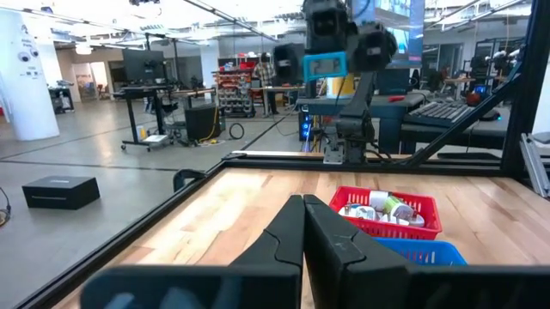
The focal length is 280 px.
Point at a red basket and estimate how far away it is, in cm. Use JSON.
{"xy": [350, 194], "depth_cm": 48.3}
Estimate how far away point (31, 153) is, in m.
3.92
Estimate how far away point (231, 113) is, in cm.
522.3
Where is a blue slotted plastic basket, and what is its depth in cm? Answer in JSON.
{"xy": [426, 252], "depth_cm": 33.0}
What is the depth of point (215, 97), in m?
5.08
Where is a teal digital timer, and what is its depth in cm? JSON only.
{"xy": [323, 64], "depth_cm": 40.9}
